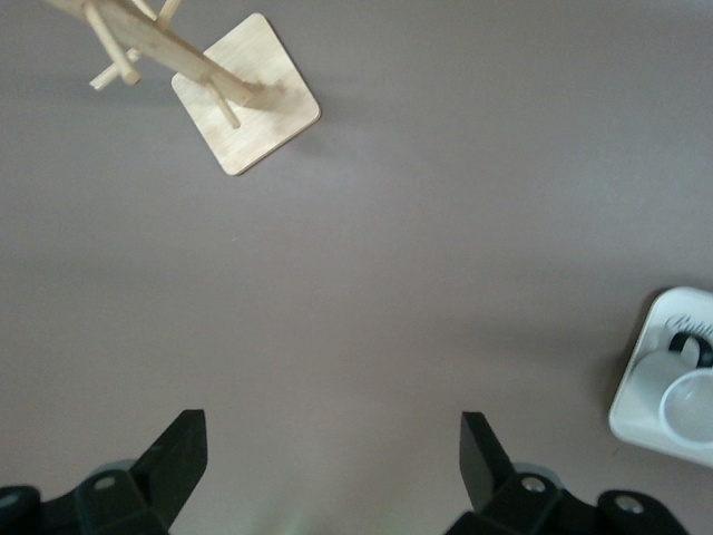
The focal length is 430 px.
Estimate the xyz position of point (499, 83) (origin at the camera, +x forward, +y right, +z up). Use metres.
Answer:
(0.553, 0.180, 0.244)

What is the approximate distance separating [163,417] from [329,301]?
341 mm

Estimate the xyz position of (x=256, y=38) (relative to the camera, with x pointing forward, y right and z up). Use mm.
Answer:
(576, -139, 314)

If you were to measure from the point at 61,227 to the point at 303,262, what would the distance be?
390mm

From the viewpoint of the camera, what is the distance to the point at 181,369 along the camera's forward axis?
67.7 cm

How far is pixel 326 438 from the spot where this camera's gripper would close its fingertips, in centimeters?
53.4

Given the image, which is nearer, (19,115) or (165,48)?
(165,48)

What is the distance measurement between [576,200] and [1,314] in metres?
0.901

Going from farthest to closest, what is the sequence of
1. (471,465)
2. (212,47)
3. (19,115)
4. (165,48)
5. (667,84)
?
1. (19,115)
2. (212,47)
3. (667,84)
4. (165,48)
5. (471,465)

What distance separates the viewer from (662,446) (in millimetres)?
589

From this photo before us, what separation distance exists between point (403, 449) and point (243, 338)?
294 millimetres

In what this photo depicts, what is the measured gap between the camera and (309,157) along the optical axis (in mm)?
600

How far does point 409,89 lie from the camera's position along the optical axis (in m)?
0.569

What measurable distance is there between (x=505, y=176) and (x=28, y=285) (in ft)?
2.469

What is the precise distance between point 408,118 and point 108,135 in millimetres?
441

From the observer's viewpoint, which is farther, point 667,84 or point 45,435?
point 45,435

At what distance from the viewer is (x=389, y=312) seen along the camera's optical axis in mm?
618

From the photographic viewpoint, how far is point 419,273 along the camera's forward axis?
1.982 ft

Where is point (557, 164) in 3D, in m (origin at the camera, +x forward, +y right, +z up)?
(0.558, 0.257, 0.140)

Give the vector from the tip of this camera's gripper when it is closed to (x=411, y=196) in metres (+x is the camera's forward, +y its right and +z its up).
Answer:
(0.425, 0.081, 0.165)

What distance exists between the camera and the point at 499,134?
0.562 metres

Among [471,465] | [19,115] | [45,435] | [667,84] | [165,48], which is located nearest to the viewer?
[471,465]

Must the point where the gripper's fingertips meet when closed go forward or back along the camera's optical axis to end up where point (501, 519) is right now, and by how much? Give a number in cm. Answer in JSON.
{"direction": "back", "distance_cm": 7.1}

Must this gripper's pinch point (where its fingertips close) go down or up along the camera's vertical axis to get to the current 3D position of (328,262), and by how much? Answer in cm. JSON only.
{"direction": "up", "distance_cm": 7.6}

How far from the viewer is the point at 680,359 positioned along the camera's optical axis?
53.4 centimetres

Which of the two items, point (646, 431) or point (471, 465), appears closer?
point (471, 465)

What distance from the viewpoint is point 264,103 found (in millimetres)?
588
